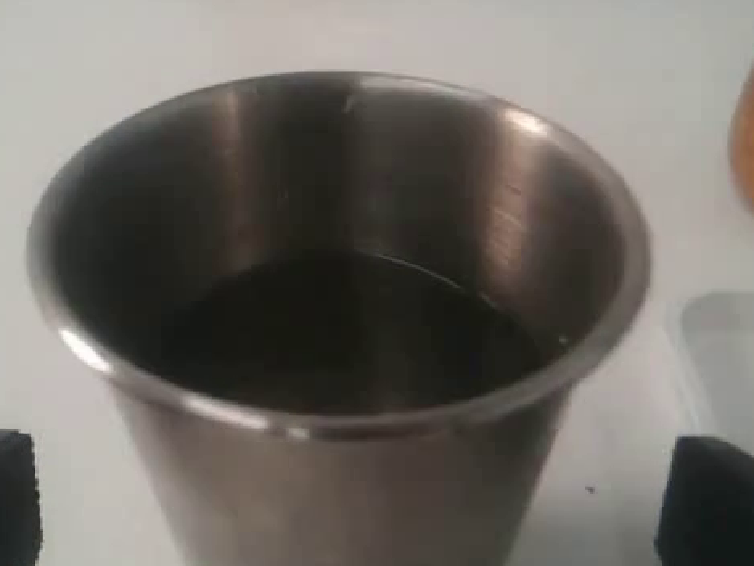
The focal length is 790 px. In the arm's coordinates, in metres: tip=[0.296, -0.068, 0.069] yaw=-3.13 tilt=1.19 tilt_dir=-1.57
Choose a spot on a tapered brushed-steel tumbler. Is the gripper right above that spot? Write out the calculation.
Tapered brushed-steel tumbler: at (341, 367)
Spot straight below the gripper: below the image
Gap right in the image ≈ 0.000 m
Gap up in the image ≈ 0.045 m
Image right, in the arm's axes = (cos(yaw), sin(yaw)) = (cos(-3.13), sin(-3.13)) = (-1.000, -0.012)
Image up, in the arm's axes = (-sin(yaw), cos(yaw)) = (0.012, -1.000)
Move = gap right × image right + gap up × image up = 0.000 × (-1.000, -0.012) + 0.045 × (0.012, -1.000) = (0.001, -0.045) m
Target = tip + move = (0.296, -0.068) + (0.001, -0.045) = (0.297, -0.113) m
Distance to move = √(0.001² + (-0.045)²) = 0.045 m
Lined up (within 0.02 m)? 0.045 ≥ 0.02, so no
